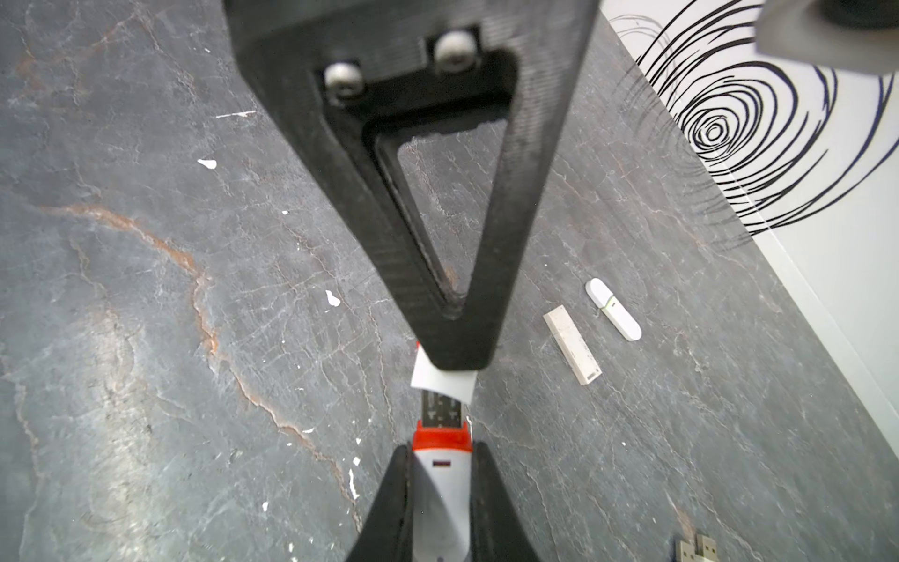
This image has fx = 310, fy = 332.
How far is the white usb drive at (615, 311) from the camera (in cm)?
24.9
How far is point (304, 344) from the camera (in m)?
0.18
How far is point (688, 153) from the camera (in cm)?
42.8
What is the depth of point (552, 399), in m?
0.23
